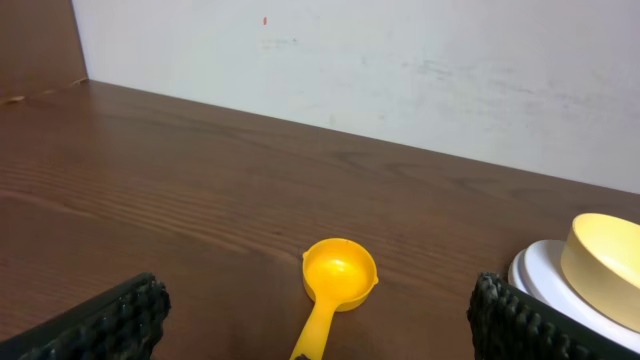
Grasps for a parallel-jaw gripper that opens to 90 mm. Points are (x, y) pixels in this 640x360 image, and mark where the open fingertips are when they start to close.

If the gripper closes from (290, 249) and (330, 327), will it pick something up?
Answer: No

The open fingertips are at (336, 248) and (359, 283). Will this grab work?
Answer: No

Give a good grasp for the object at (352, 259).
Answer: [[291, 260], [385, 281]]

